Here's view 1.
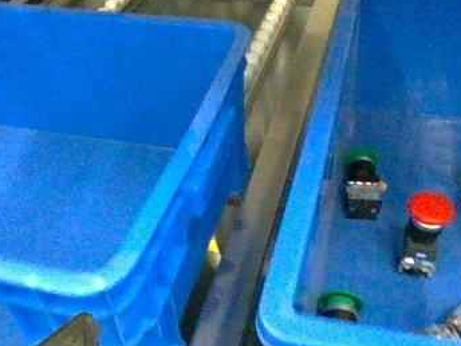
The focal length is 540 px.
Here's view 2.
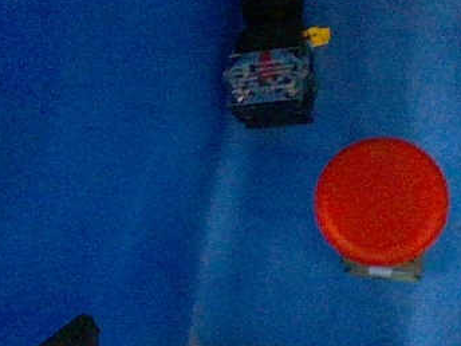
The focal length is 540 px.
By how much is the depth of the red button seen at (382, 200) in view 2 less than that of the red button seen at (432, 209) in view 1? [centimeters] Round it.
33 centimetres.
